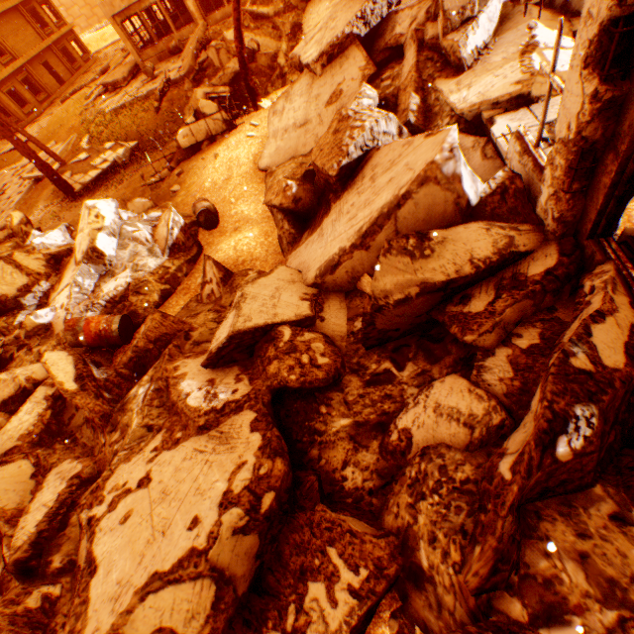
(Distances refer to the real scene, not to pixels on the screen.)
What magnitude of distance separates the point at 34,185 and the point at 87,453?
68.9 ft

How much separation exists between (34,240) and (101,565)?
10188 millimetres

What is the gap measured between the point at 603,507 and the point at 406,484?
1.22 m

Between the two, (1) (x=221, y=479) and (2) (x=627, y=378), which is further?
(1) (x=221, y=479)

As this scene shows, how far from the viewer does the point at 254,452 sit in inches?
107

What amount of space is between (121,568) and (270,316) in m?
2.66

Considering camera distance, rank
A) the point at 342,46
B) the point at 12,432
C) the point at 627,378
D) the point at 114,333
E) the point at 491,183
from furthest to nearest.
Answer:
the point at 342,46, the point at 114,333, the point at 12,432, the point at 491,183, the point at 627,378

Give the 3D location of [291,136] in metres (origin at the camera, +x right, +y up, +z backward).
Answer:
(-0.63, 4.52, -7.92)

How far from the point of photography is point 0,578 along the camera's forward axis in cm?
321

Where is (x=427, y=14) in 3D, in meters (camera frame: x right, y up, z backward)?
(2.20, 6.03, -6.31)

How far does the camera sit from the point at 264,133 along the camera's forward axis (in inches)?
378

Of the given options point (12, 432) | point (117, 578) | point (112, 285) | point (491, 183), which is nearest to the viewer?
point (117, 578)

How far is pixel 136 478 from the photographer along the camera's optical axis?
2.99 metres

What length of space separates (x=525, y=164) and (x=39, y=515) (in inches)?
244

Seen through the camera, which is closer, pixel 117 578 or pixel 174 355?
pixel 117 578

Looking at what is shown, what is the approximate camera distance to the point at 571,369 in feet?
6.19

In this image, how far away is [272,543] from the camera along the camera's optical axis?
2.54 metres

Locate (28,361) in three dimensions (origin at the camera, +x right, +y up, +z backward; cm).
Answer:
(-547, -83, -600)

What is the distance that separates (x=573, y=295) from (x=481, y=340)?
0.95 metres

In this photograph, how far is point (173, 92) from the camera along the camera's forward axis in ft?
53.1

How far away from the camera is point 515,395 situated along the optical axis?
2568mm

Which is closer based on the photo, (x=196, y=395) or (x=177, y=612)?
(x=177, y=612)

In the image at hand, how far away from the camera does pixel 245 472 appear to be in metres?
2.56
